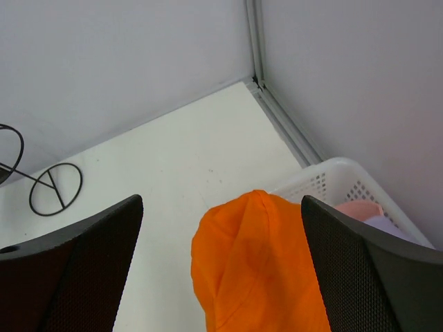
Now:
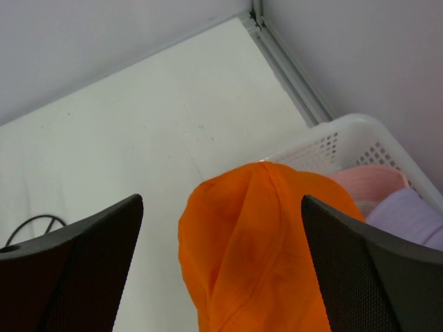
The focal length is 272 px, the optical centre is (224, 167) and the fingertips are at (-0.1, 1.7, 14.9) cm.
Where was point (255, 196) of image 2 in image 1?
[250, 215]
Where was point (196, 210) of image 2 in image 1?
[206, 229]
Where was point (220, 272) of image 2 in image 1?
[224, 277]
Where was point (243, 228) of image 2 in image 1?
[241, 241]
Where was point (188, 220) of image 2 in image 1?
[199, 237]
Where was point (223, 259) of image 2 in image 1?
[226, 265]
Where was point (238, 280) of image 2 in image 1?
[238, 283]
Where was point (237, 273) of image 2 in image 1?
[237, 277]
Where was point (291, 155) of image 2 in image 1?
[287, 192]
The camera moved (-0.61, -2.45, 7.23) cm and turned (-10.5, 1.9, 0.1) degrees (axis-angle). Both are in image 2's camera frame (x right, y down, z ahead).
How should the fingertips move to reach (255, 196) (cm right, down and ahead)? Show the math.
Same point in image 1: (250, 215)
Lens distortion: small
Corrected for the turn = (250, 215) rotated by (10.5, -1.9, -0.1) degrees = (241, 165)
Disparity in y = 165 - 196 = -31 px
Pixels from centre = 165 - 167 = -2 px
Depth = (focal length * move down - pixels from centre * move ahead) / disparity = (272 * (-2.45) - (-2) * 7.23) / (-31) = (-666.4 - (-14.46)) / (-31) = -651.94 / (-31) = 21.0 cm
Right of the camera = (x - centre x) * depth / focal length = (255 - 224) * 21.0 / 272 = 2.4 cm
Down from the camera = (y - centre y) * depth / focal length = (196 - 167) * 21.0 / 272 = 2.2 cm
From the fingertips = (right, down, depth) - fingertips = (2.4, 2.2, 21.0) - (-0.1, 1.7, 14.9) = (2.5, 0.5, 6.1) cm
Between the fingers? no
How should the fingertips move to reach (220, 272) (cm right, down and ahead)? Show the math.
Same point in image 1: (224, 277)
Lens distortion: small
Corrected for the turn = (224, 277) rotated by (10.5, -1.9, -0.1) degrees = (215, 222)
Disparity in y = 222 - 272 = -50 px
Pixels from centre = 222 - 167 = 55 px
Depth = (focal length * move down - pixels from centre * move ahead) / disparity = (272 * (-2.45) - 55 * 7.23) / (-50) = (-666.4 - 397.65) / (-50) = -1064.05 / (-50) = 21.3 cm
Right of the camera = (x - centre x) * depth / focal length = (220 - 224) * 21.3 / 272 = -0.3 cm
Down from the camera = (y - centre y) * depth / focal length = (272 - 167) * 21.3 / 272 = 8.2 cm
From the fingertips = (right, down, depth) - fingertips = (-0.3, 8.2, 21.3) - (-0.1, 1.7, 14.9) = (-0.2, 6.5, 6.4) cm
Between the fingers? no
